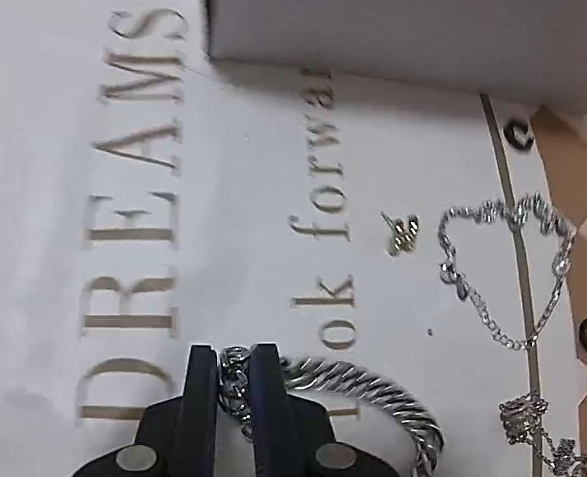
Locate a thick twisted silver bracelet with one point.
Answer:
[376,399]

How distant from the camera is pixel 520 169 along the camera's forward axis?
0.630 ft

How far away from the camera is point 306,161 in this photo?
0.17m

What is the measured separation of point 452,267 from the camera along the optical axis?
170 mm

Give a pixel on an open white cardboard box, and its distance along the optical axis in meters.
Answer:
(390, 16), 0.154 meters

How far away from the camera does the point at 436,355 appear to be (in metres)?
0.16

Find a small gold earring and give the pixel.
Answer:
[401, 231]

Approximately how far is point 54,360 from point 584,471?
0.634ft

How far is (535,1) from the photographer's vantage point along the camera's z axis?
0.14 meters

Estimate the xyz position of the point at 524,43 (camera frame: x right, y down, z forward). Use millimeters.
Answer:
(89, -71, 166)

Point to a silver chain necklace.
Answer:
(503,261)

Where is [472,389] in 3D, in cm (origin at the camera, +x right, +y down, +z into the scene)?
(6.1, 5.0, 15.8)

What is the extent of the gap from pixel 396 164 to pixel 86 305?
11.5cm

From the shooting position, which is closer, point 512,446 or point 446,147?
point 512,446

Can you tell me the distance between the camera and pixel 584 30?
0.15 metres

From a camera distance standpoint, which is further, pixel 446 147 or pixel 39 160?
pixel 446 147

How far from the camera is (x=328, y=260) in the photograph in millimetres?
161

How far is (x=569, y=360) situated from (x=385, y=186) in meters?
0.10

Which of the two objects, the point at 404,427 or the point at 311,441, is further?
the point at 404,427

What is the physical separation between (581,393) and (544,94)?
0.411 ft

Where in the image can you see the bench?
(29, 195)

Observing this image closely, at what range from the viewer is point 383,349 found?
0.15m
